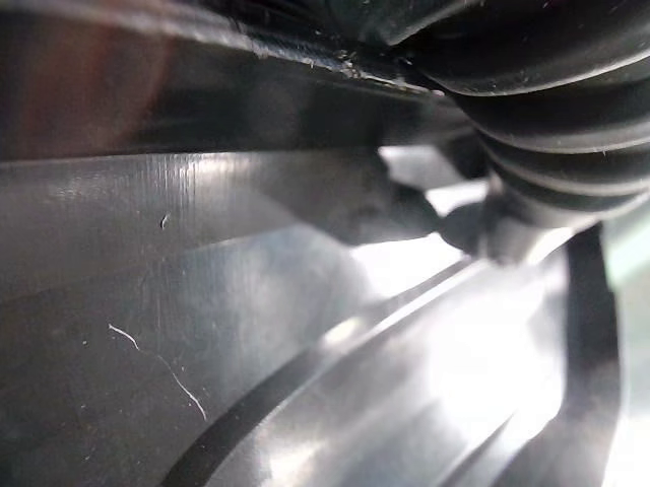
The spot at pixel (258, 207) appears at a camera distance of 8.2 cm.
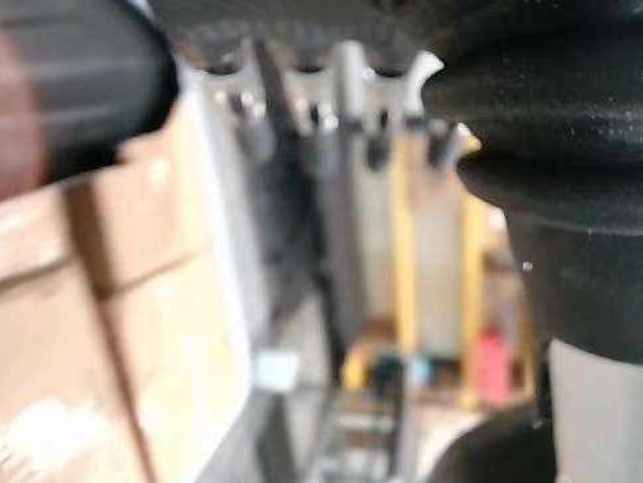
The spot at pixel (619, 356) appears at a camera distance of 7.3 cm.
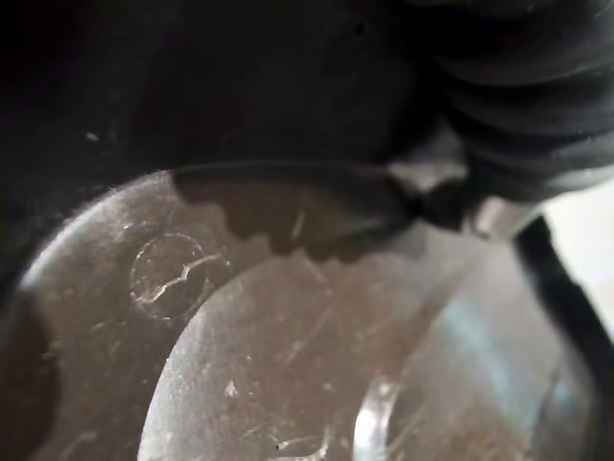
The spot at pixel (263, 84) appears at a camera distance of 7.6 cm.
